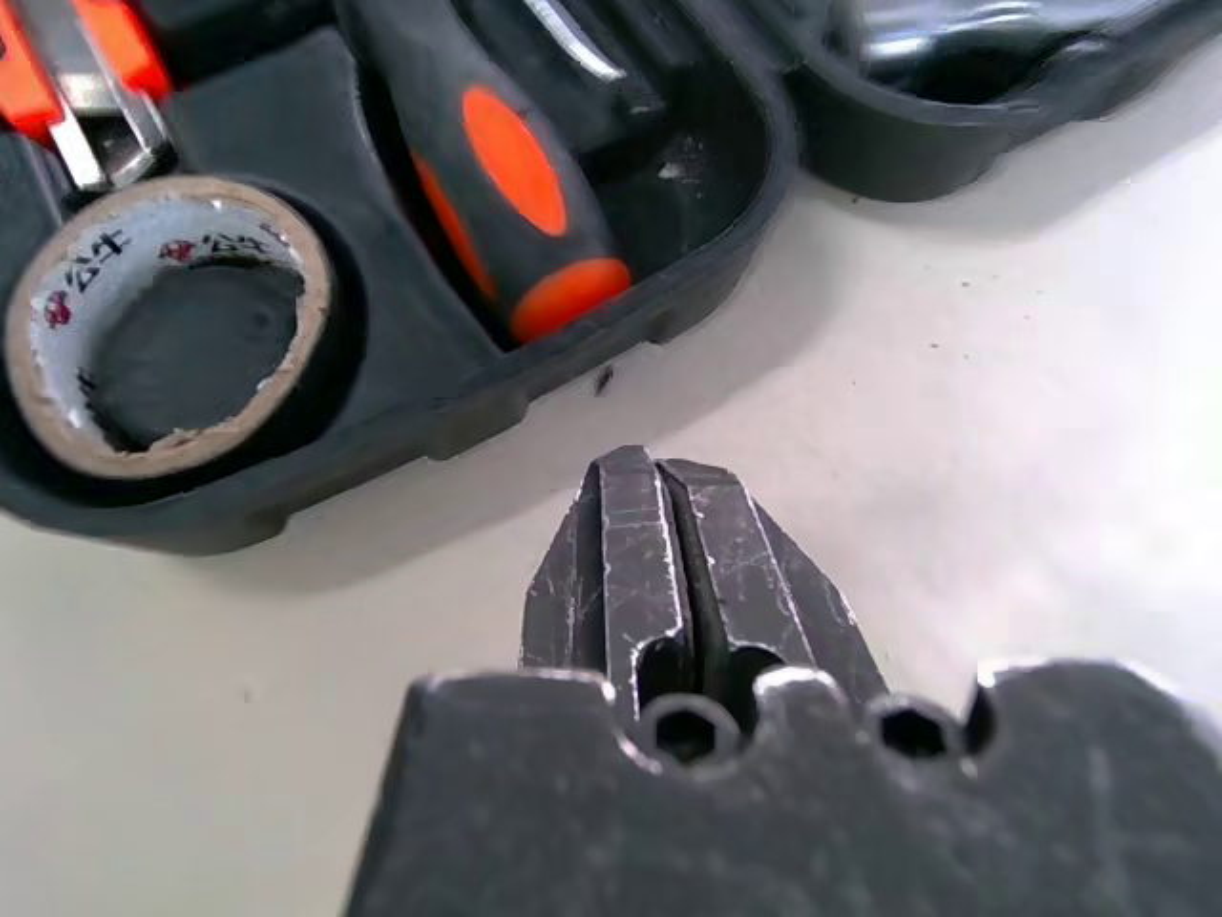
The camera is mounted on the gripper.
If you covered the half of the photo that doesn't show the tape measure, which half would stay visible, left or right?
Answer: left
Sliding the tape measure straight sideways out of the frame, which way is the shorter trip, left or right?
Answer: left
